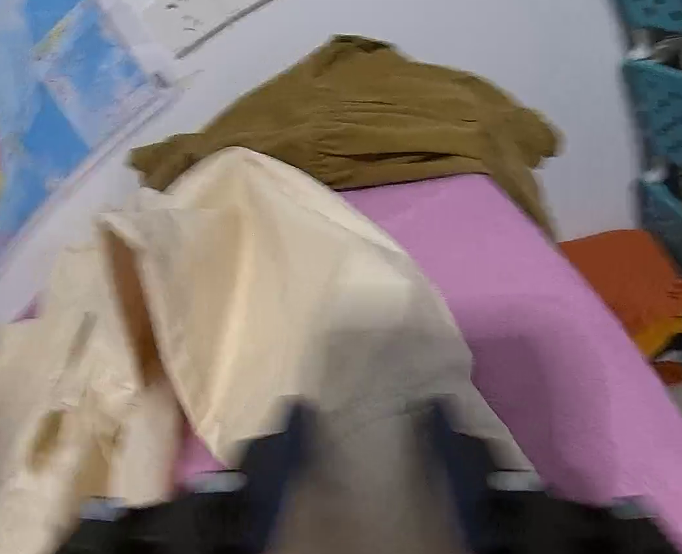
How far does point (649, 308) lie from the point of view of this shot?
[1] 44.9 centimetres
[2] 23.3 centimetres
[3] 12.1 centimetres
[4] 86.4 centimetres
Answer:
1
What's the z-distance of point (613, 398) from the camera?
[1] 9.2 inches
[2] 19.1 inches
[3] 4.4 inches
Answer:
3
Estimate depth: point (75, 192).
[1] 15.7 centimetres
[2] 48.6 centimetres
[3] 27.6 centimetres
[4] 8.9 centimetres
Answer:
2
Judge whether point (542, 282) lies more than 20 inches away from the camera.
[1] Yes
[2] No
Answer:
2
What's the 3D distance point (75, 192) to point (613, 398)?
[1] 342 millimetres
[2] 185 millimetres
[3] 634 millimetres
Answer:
3
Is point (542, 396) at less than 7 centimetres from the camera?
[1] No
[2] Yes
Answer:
1
